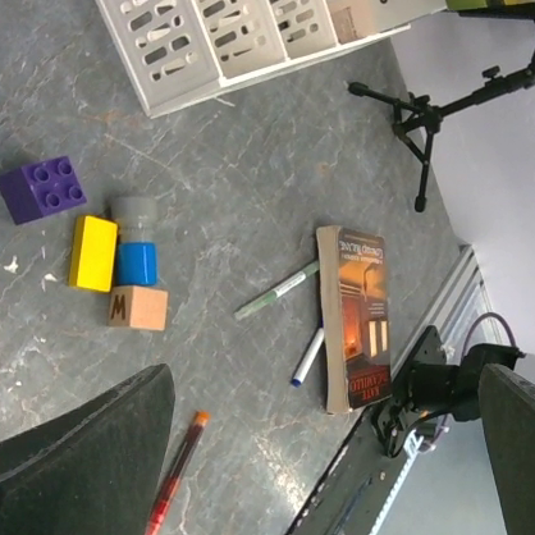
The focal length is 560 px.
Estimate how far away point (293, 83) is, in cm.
58.5
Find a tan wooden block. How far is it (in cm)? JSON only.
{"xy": [137, 303], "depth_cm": 39.1}
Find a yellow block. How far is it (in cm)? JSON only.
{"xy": [95, 231], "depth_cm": 38.5}
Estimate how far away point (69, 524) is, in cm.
8.8
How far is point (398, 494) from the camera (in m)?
0.718
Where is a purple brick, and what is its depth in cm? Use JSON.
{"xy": [39, 186], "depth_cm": 33.1}
